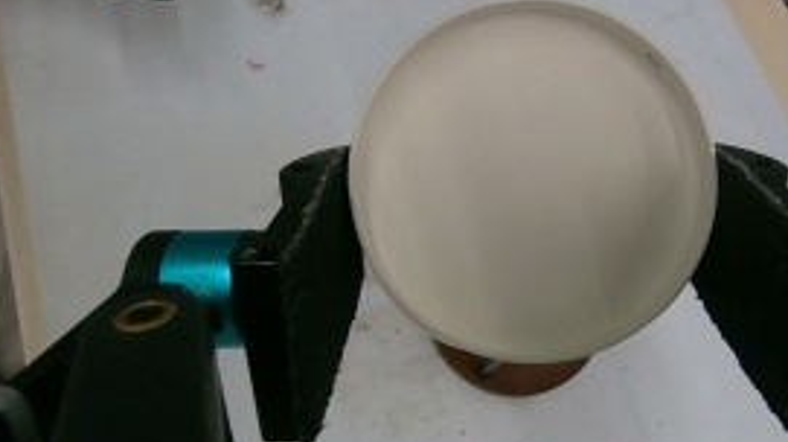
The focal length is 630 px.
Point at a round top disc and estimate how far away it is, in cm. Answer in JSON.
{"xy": [533, 164], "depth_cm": 10.0}
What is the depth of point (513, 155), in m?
0.100
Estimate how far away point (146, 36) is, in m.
0.412
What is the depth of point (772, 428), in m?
0.387
